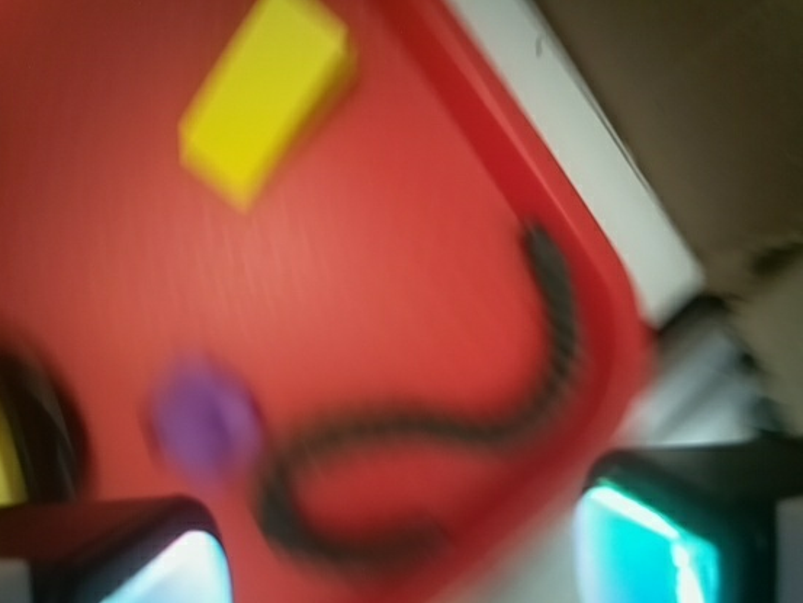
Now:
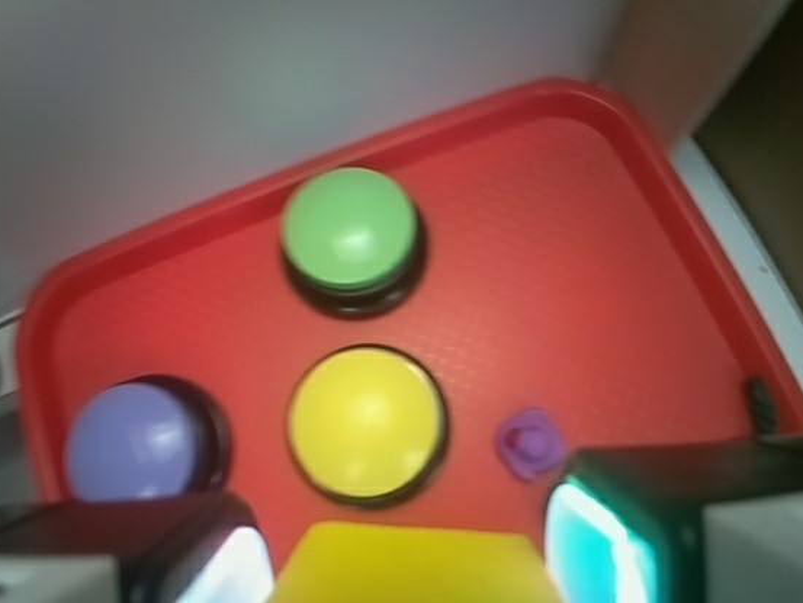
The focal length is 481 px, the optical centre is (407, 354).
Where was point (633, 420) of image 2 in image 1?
[367, 338]
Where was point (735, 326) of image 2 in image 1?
[492, 151]
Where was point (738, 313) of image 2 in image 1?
[491, 129]
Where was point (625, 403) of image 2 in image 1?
[348, 315]
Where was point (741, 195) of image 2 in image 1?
out of view
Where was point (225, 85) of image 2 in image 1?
out of view
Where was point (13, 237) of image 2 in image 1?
out of view
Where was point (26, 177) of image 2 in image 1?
out of view
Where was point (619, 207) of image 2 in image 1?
out of view
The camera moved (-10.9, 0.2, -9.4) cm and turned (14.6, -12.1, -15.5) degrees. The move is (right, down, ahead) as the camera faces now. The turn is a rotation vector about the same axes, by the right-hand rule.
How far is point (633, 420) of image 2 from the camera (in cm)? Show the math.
Match in image 1: (367, 338)
Lens distortion: small
Without the rotation = (367, 338) rotated by (-14.6, 12.1, 15.5) degrees = (457, 465)
Parallax in x = 457 - 633 = -176 px
Pixels from centre = 457 - 407 = 50 px
Depth = (focal length × move right - pixels from centre × move ahead) / parallax = (481 × (-10.9) - 50 × (-9.4)) / (-176) = (-5242.9 - (-470)) / (-176) = -4772.9 / (-176) = 27.1 cm
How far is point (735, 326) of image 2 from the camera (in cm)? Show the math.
Match in image 1: (492, 151)
Lens distortion: too large to triangulate
Depth ≈ 26.6 cm
